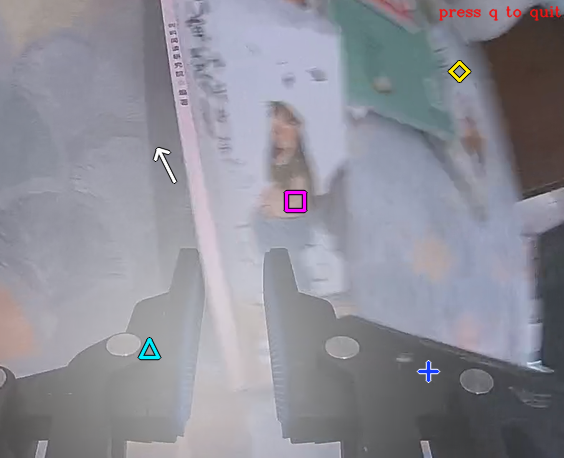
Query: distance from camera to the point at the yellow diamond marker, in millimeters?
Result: About 476mm
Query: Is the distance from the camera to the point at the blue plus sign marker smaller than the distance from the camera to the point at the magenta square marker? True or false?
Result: True
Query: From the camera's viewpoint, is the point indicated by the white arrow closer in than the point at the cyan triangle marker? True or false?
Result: False
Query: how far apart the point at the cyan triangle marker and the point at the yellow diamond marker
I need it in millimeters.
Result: About 506mm
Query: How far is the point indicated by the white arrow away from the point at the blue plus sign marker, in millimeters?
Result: About 126mm
